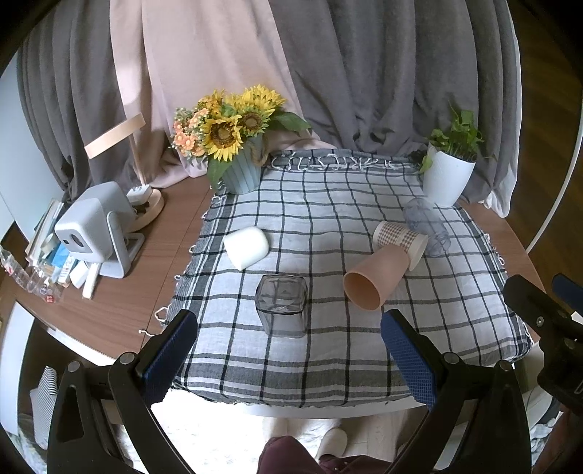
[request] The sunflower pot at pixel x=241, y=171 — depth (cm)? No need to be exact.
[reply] 52 centimetres
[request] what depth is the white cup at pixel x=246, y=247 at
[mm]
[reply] 385 millimetres
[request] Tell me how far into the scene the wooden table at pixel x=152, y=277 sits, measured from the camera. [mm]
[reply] 417 millimetres
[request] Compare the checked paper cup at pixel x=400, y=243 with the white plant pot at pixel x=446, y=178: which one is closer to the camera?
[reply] The checked paper cup
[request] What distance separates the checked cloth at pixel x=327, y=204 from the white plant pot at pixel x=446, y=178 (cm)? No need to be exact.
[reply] 32 centimetres
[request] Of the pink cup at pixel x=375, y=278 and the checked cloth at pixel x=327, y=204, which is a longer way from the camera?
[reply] The checked cloth
